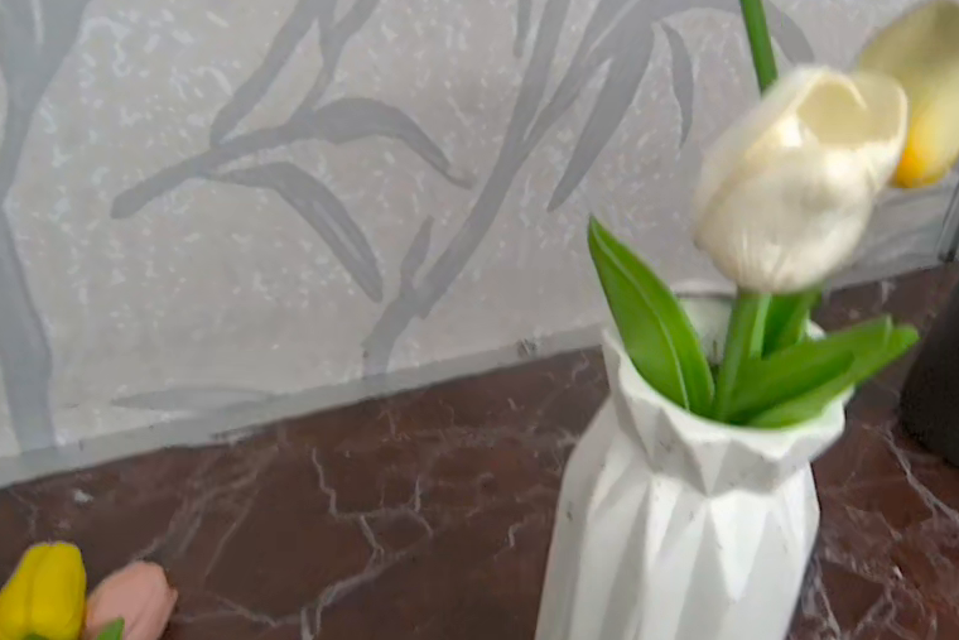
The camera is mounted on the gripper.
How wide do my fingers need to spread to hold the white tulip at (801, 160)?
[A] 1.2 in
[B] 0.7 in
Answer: A
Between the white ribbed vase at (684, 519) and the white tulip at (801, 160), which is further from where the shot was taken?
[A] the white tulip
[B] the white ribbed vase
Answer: B
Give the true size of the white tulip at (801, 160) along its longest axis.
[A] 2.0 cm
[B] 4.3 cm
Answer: B
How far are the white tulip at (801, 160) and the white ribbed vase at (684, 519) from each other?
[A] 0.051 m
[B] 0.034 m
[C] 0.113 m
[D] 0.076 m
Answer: C
